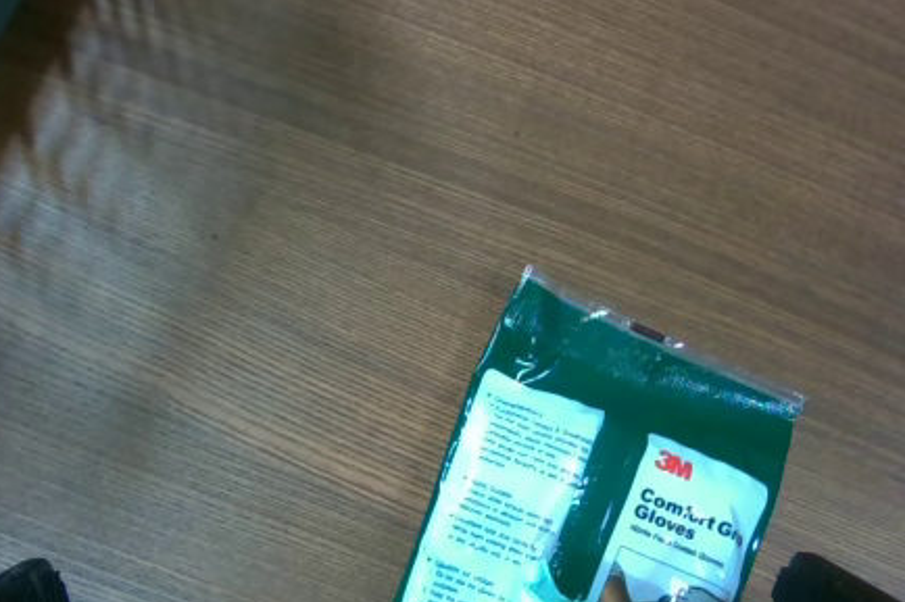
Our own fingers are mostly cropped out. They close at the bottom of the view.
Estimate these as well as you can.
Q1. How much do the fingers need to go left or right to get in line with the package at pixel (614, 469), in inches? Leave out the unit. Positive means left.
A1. -3.0

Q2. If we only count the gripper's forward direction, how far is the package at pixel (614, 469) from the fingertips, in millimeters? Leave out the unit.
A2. 152

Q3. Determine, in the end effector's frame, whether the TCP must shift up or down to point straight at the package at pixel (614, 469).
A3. down

